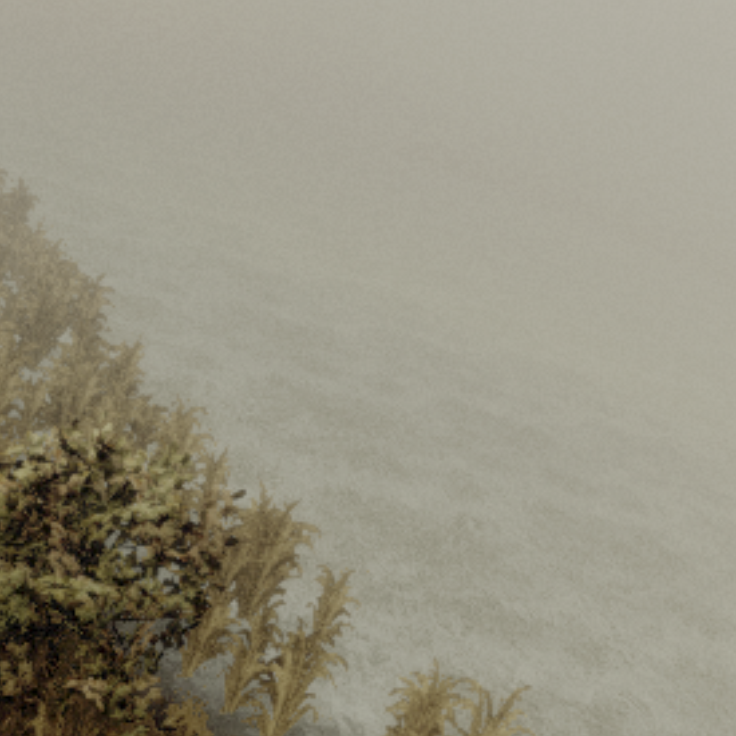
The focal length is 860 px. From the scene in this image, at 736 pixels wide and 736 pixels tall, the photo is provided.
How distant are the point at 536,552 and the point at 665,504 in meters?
5.97

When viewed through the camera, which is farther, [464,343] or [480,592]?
[464,343]

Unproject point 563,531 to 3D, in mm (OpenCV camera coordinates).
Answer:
(4290, 3563, 18318)

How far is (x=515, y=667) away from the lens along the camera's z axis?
13.4 metres

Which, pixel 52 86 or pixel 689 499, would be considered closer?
pixel 689 499

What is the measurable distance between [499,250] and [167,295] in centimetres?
2984

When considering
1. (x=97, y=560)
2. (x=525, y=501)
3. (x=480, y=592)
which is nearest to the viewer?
(x=97, y=560)

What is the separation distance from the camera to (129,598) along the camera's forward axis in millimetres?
8862

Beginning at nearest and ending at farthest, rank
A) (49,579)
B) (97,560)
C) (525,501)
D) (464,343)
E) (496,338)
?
1. (49,579)
2. (97,560)
3. (525,501)
4. (464,343)
5. (496,338)

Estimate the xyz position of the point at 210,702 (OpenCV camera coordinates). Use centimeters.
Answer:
(-196, 424, 1079)

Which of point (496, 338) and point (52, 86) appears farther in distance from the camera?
point (52, 86)

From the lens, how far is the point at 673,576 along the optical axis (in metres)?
17.9

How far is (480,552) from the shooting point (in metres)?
16.5

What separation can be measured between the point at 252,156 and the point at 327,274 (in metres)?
23.7

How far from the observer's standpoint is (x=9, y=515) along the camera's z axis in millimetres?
8579

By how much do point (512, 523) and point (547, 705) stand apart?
5484 millimetres
